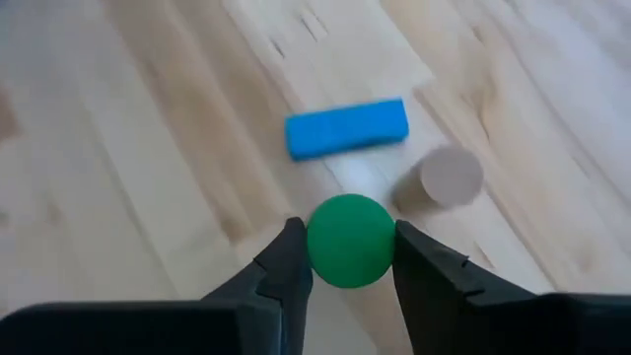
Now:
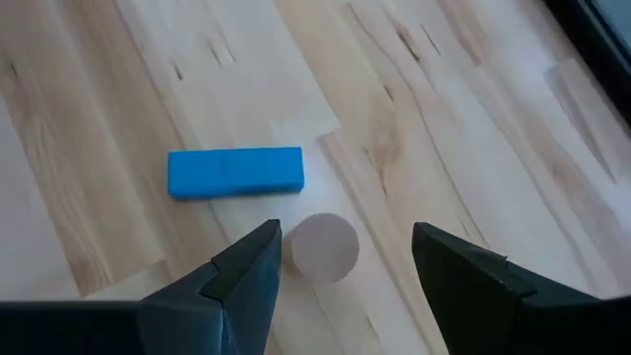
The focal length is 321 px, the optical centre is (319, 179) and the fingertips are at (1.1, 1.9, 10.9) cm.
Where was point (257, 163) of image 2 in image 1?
[364, 117]
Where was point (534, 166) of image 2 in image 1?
out of view
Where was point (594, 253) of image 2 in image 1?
out of view
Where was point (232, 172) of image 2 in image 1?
[343, 129]
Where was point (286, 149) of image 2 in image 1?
[388, 103]
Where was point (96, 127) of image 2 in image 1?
[220, 106]
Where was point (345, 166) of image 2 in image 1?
[443, 111]
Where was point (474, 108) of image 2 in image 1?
[575, 36]
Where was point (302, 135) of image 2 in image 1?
[397, 89]
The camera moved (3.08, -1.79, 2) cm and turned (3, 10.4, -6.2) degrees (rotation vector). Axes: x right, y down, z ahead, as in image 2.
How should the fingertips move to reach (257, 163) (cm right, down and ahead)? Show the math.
Same point in image 1: (364, 117)
Lens distortion: small
Without the rotation = (364, 117) rotated by (-3, -10.4, 6.2) degrees = (311, 137)
Parallax in x = 311 − 257 = 54 px
Pixels from centre = 311 − 319 = -8 px
Depth = (focal length × move right − pixels from centre × move ahead) ÷ parallax = (321 × 3.08 − (-8) × 2) ÷ 54 = (988.68 − (-16)) ÷ 54 = 1004.68 ÷ 54 = 18.6 cm
Right of the camera = (x − centre x) × depth ÷ focal length = (257 − 319) × 18.6 ÷ 321 = -3.6 cm
Down from the camera = (y − centre y) × depth ÷ focal length = (163 − 179) × 18.6 ÷ 321 = -0.9 cm
Offset = (right, down, depth) − fingertips = (-3.6, -0.9, 18.6) − (1.1, 1.9, 10.9) = (-4.7, -2.8, 7.7) cm
Would closing now pinch that exact spot? no
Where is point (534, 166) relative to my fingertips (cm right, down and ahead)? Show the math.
Same point in image 1: out of view, so can't triangulate
Depth ≈ 23.9 cm
Right of the camera ≈ 16.2 cm
Down from the camera ≈ -1.0 cm
Offset = (right, down, depth) − fingertips = (16.2, -1.0, 23.9) − (1.1, 1.9, 10.9) = (15.1, -2.9, 13.0) cm
Would closing now pinch that exact spot? no
